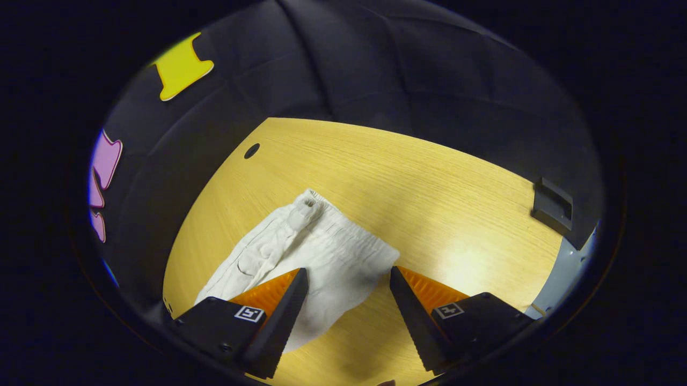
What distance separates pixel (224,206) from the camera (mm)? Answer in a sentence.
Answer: It's roughly 334 millimetres from the lens.
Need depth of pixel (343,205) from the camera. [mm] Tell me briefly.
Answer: Depth: 226 millimetres.
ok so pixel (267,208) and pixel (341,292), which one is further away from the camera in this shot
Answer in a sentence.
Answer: That would be pixel (267,208).
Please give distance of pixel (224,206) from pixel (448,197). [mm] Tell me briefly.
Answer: Looks like 439 millimetres.
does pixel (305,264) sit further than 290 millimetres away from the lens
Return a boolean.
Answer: False
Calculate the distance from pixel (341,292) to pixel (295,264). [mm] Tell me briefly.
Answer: Around 67 millimetres.
